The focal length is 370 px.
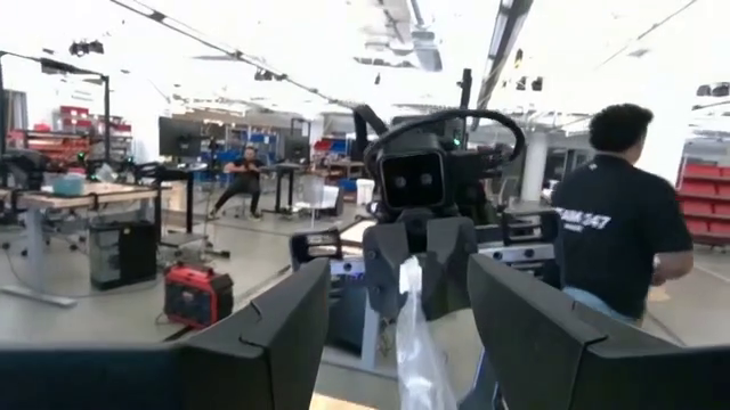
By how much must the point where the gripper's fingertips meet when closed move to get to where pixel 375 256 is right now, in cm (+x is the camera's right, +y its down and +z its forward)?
(-0.5, 1.2, 12.6)

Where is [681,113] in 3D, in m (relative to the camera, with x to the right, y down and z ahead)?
(3.695, -1.116, 4.291)

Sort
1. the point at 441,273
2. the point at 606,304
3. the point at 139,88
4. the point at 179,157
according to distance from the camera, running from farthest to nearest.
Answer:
1. the point at 139,88
2. the point at 179,157
3. the point at 606,304
4. the point at 441,273

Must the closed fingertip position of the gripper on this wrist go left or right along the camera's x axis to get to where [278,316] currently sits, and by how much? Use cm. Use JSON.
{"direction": "left", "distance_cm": 2.6}

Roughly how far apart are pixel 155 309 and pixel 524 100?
15.851ft

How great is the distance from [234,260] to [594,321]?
423.7cm

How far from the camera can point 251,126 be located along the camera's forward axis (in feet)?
17.355

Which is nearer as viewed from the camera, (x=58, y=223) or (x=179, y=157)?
(x=58, y=223)

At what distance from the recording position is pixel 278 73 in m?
5.199

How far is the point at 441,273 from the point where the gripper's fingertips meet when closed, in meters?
0.098

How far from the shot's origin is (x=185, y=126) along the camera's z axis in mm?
4091

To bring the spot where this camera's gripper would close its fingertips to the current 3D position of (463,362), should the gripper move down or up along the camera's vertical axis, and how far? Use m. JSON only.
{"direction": "down", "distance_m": 1.019}

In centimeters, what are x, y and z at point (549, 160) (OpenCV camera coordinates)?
(234.2, -62.0, 473.0)

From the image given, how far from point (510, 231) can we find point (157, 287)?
3614 millimetres

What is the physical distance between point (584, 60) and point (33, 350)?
565.4 centimetres

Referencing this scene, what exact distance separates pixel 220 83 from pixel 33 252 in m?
3.094

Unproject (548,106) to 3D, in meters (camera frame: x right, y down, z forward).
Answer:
(2.424, -1.365, 4.920)

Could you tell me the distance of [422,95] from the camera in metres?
5.175

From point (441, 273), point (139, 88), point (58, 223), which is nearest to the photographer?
point (441, 273)

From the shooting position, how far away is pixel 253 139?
17.569 feet

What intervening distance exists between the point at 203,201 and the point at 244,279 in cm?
226.2

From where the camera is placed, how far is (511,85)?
492.0 cm

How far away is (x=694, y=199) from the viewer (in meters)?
4.809

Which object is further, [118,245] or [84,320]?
[118,245]

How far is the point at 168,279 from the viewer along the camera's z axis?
2.647m

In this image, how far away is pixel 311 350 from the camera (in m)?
0.078
